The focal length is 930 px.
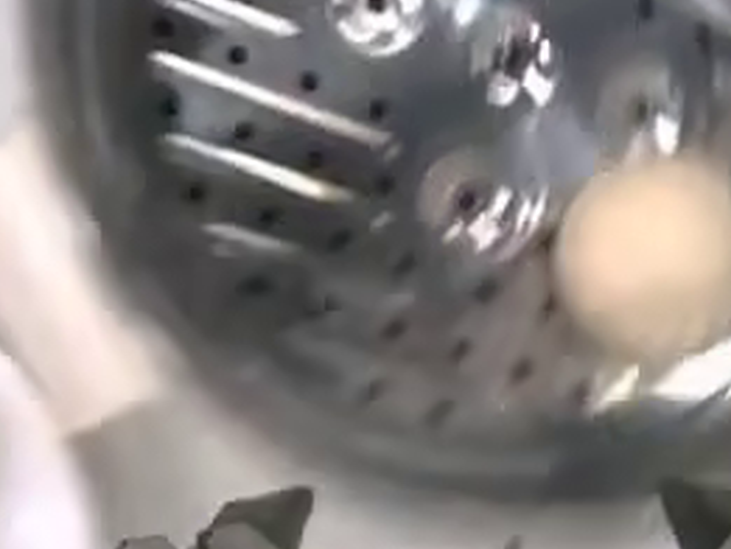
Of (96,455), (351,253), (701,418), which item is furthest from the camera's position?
(96,455)

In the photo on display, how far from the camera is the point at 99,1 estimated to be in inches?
11.98

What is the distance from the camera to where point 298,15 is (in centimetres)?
31.7

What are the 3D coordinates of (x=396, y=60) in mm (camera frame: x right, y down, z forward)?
(11, -74, 322)

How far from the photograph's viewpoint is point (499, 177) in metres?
0.330

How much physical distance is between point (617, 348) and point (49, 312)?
0.606 ft

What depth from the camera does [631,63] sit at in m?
0.337

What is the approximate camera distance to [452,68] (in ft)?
1.068

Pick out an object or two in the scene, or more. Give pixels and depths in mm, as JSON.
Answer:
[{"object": "steamer", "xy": [530, 110], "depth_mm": 331}, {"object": "lone bun", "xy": [665, 245], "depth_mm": 302}]

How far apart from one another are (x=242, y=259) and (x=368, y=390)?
63 mm

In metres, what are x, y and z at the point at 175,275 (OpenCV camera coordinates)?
(-0.061, 0.001, 0.310)

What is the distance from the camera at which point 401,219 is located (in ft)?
1.068

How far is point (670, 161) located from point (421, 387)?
0.412 ft

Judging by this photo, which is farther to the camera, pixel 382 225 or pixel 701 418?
pixel 382 225

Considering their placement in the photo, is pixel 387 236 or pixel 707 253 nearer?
pixel 707 253

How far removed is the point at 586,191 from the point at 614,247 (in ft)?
0.091

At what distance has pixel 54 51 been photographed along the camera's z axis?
23.8cm

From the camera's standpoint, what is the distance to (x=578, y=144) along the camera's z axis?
334mm
